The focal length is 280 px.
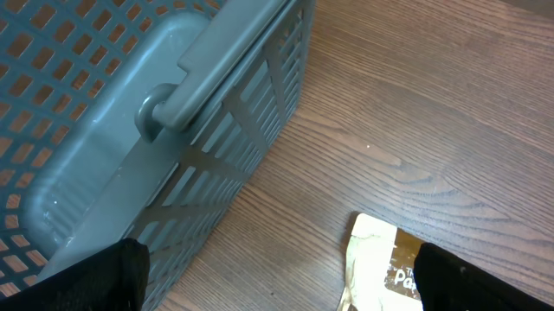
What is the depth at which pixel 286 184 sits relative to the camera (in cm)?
35.9

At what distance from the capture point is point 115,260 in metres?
0.08

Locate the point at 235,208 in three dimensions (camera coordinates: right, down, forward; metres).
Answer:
(-0.055, 0.067, 0.361)

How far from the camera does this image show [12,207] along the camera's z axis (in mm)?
355

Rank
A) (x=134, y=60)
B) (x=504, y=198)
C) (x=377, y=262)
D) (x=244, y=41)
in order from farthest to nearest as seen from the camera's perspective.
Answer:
(x=134, y=60) → (x=504, y=198) → (x=377, y=262) → (x=244, y=41)

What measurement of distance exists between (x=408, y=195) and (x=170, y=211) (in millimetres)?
281

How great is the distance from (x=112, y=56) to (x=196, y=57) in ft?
1.12

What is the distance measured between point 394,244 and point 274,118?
7.17 inches

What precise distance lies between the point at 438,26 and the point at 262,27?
0.38m

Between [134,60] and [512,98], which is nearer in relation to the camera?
[512,98]

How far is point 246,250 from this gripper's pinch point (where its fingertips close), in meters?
0.27

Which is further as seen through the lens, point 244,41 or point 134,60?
point 134,60

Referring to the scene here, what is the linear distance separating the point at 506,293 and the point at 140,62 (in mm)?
442

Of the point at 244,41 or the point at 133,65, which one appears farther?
the point at 133,65

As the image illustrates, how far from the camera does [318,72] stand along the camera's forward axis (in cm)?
38.4

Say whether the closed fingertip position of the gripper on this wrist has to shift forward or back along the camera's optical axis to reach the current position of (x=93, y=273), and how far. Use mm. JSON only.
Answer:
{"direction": "back", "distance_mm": 23}

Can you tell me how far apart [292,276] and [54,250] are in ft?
0.99

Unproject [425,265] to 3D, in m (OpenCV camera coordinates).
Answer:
(0.047, 0.035, 0.089)

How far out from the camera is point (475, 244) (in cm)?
31.8

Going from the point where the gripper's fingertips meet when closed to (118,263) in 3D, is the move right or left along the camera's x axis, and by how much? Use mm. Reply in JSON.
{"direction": "left", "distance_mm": 46}

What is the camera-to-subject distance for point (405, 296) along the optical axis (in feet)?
0.91

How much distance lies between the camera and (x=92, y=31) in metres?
0.32

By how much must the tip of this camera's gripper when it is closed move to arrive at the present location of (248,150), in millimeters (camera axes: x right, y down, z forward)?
(-25, -39, 154)

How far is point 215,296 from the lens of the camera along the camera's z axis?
0.34 m

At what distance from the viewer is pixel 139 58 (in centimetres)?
39.1

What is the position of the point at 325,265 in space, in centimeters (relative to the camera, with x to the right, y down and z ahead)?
(5.6, 13.1, 33.4)

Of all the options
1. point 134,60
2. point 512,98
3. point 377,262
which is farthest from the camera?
point 134,60
